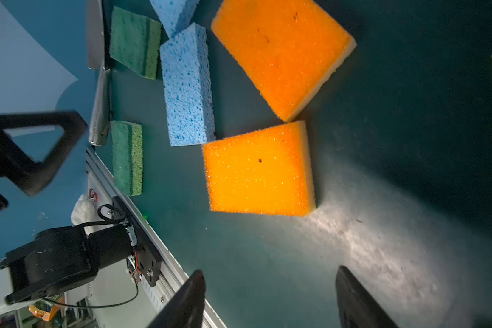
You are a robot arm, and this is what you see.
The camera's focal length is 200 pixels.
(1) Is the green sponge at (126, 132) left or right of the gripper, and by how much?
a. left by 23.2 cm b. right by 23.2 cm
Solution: a
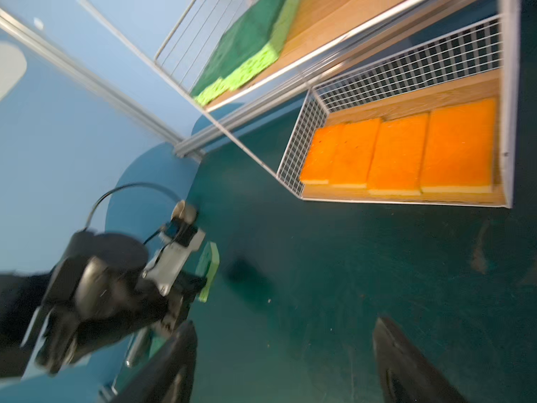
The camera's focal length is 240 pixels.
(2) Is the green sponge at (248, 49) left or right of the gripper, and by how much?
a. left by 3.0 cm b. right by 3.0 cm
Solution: a
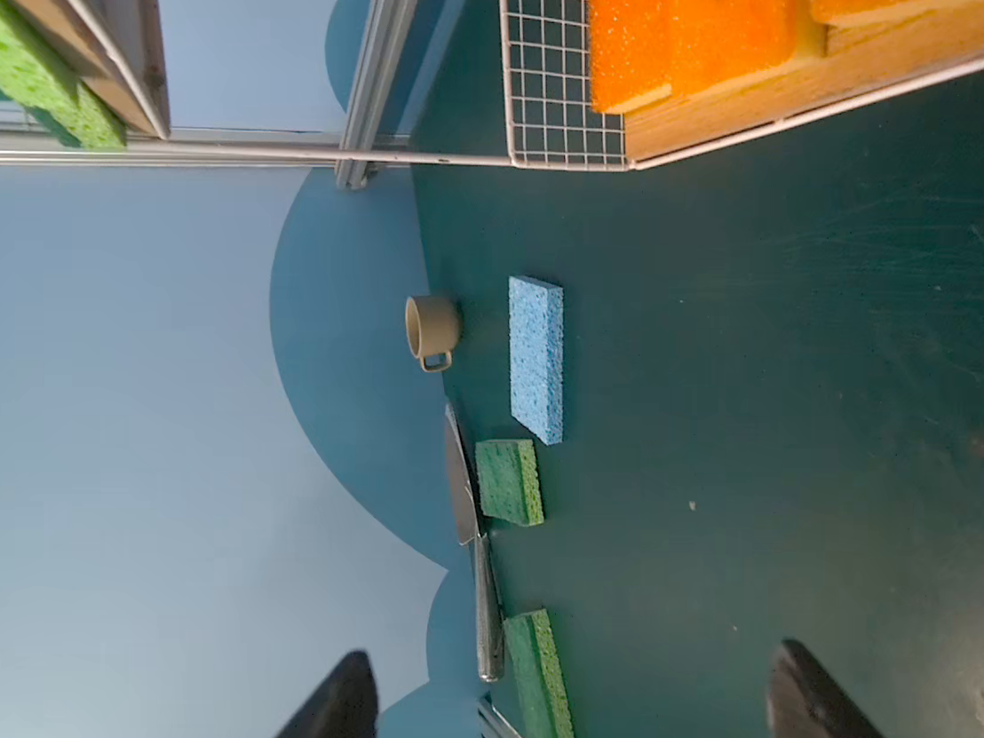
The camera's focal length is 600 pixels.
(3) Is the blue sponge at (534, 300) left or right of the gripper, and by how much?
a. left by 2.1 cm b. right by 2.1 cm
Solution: a
